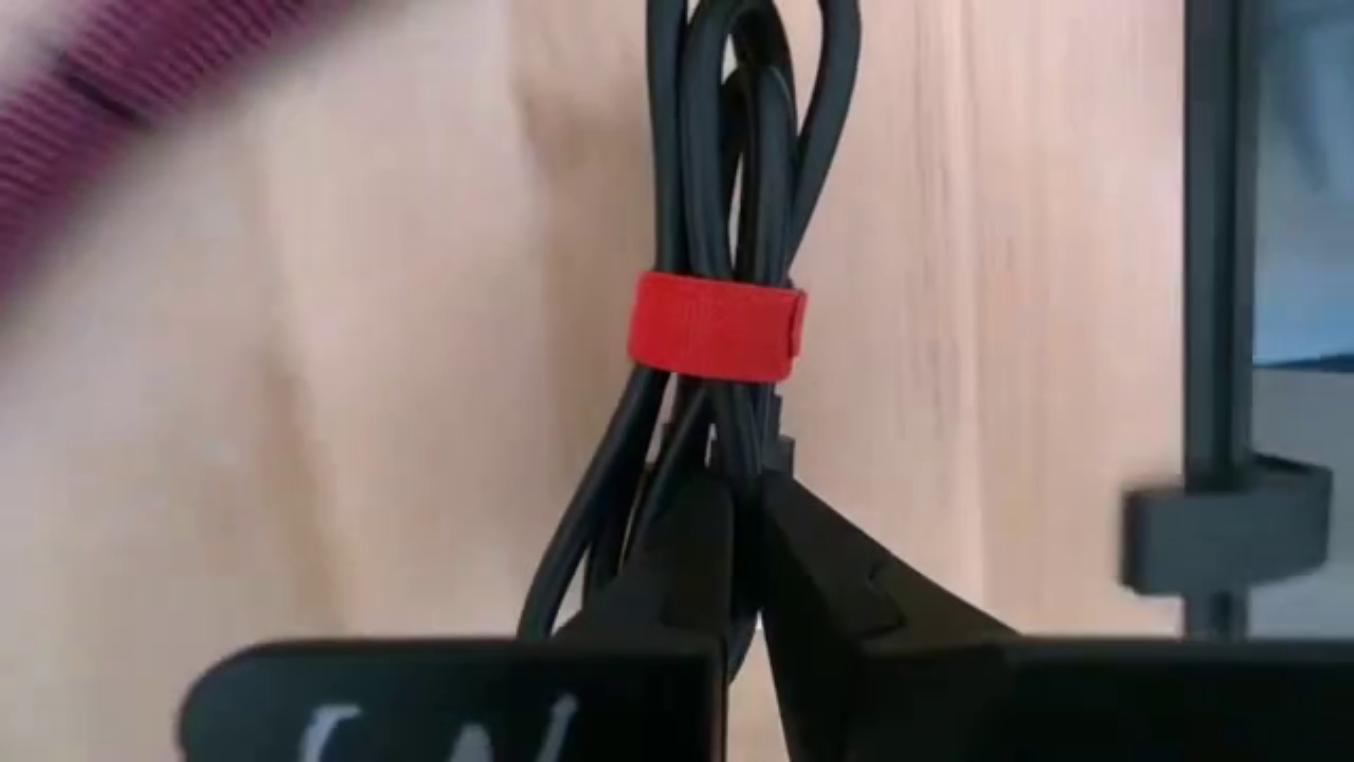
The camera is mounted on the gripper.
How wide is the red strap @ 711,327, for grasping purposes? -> 0.5 inches
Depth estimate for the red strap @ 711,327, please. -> 3.5 inches
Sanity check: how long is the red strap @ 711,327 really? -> 0.9 inches
